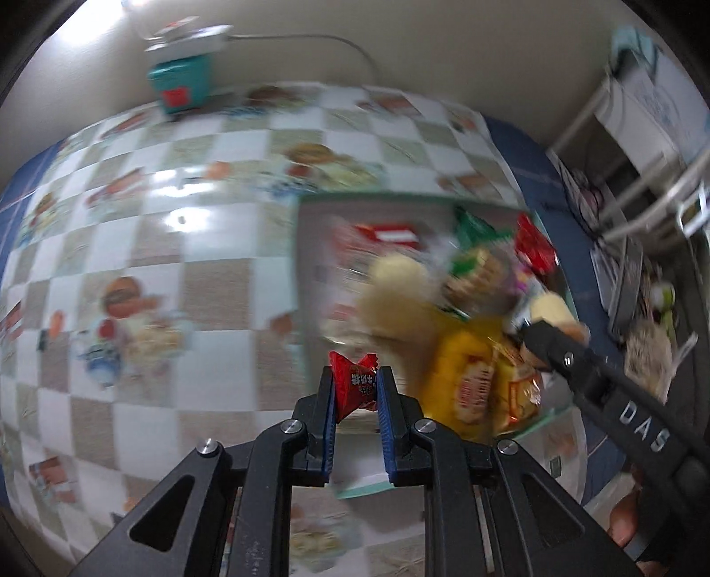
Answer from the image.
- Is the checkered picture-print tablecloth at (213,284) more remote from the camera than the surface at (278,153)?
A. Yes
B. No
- B
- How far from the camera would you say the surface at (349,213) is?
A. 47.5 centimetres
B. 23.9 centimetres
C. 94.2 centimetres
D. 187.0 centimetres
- B
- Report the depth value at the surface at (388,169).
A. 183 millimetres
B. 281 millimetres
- B
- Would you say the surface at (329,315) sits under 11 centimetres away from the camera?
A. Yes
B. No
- B
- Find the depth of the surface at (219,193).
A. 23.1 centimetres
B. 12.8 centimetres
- A
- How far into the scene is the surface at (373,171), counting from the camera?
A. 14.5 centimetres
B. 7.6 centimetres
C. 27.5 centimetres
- C
